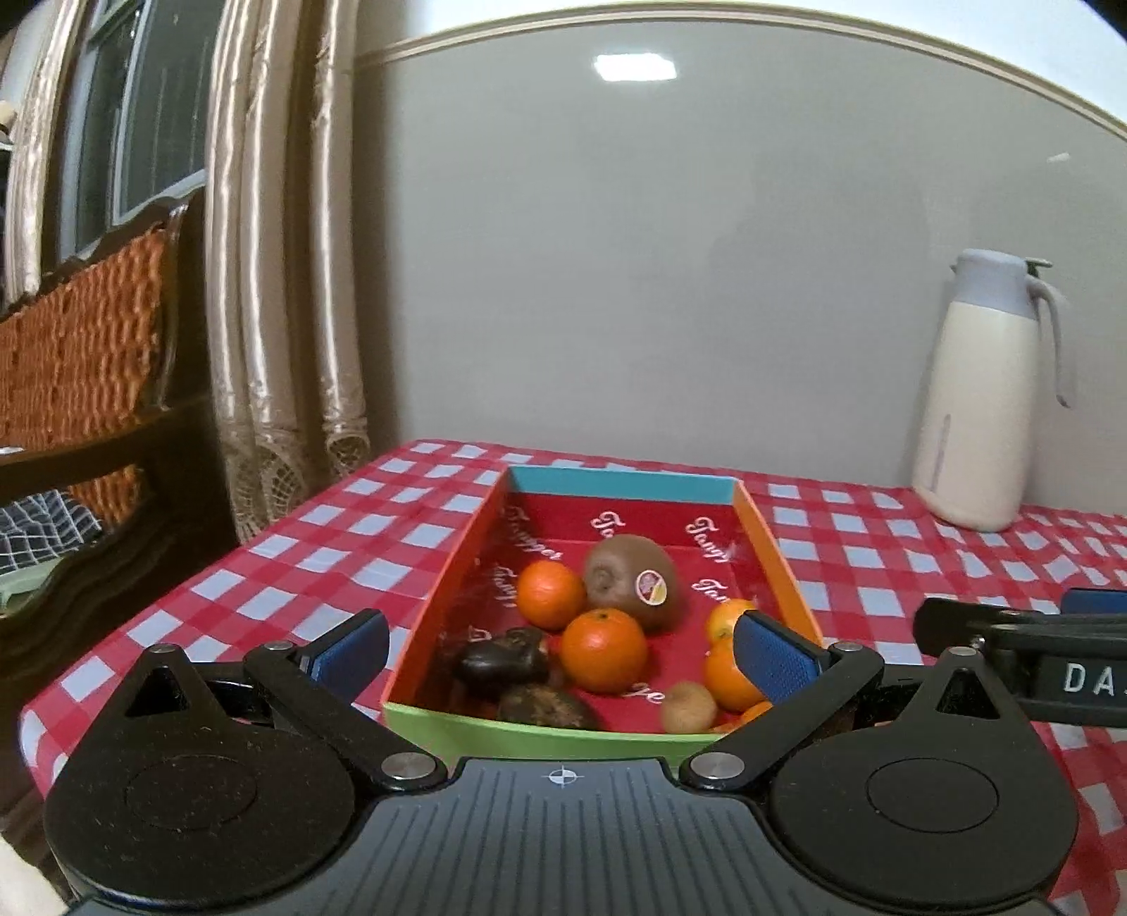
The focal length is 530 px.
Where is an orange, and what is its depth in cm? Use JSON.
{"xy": [604, 650], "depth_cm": 22.7}
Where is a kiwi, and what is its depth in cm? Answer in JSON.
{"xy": [627, 573], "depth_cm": 26.3}
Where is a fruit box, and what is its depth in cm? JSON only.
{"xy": [537, 513], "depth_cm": 37.3}
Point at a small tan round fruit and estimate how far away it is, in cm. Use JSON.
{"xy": [687, 707], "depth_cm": 20.5}
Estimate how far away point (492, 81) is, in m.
0.487
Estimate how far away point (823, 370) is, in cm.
50.5
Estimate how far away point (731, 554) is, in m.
0.349
